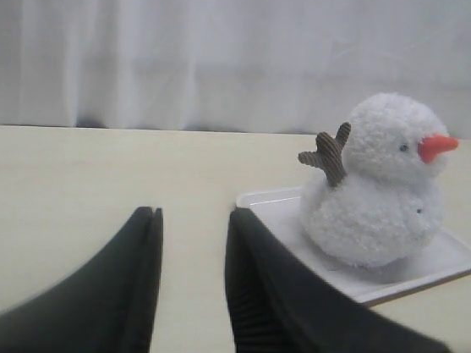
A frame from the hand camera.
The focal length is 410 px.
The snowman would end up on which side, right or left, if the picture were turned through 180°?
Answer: left
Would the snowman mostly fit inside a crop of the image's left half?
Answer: no
